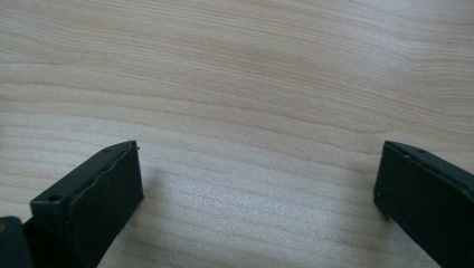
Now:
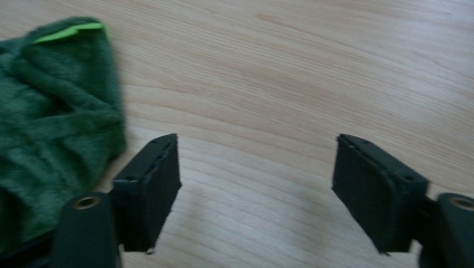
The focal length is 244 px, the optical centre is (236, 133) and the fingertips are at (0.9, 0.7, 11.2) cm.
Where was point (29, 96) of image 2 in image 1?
out of view
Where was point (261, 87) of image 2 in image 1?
[153, 48]
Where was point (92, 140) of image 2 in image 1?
out of view
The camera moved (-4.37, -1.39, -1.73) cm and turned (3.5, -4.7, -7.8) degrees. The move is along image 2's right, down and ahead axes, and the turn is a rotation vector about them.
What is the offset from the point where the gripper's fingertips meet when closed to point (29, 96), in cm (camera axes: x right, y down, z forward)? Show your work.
In image 1: out of view, so can't triangulate
Depth ~ 13.3 cm
Right of the camera = (x - centre x) * depth / focal length = (29 - 236) * 13.3 / 244 = -11.3 cm
Down from the camera = (y - centre y) * depth / focal length = (96 - 133) * 13.3 / 244 = -2.0 cm
From the fingertips = (right, down, depth) - fingertips = (-11.3, -2.0, 13.3) - (0.9, 0.7, 11.2) = (-12.2, -2.7, 2.1) cm
If I closed now, would that point be between the fingertips? no
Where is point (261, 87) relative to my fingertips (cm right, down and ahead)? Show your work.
In image 1: (153, 48)
Lens distortion: small
Without the rotation = (153, 48) rotated by (-3.5, 4.7, 7.8) degrees = (187, 57)
Shift in x = 187 - 261 = -74 px
Pixels from centre = 187 - 236 = -49 px
Depth = (focal length * move right - pixels from centre * move ahead) / shift = (244 * (-4.37) - (-49) * (-1.73)) / (-74) = (-1066.28 - 84.77) / (-74) = -1151.05 / (-74) = 15.6 cm
Right of the camera = (x - centre x) * depth / focal length = (261 - 236) * 15.6 / 244 = 1.6 cm
Down from the camera = (y - centre y) * depth / focal length = (87 - 133) * 15.6 / 244 = -2.9 cm
From the fingertips = (right, down, depth) - fingertips = (1.6, -2.9, 15.6) - (0.9, 0.7, 11.2) = (0.7, -3.6, 4.4) cm
If I closed now, would that point be between the fingertips? no
